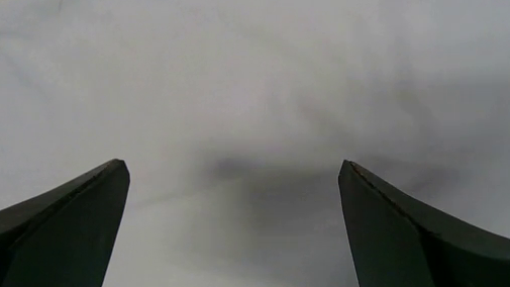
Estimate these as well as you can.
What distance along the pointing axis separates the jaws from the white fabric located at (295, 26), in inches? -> approx. 3 inches
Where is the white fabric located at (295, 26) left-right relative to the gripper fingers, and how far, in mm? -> right by 28 millimetres
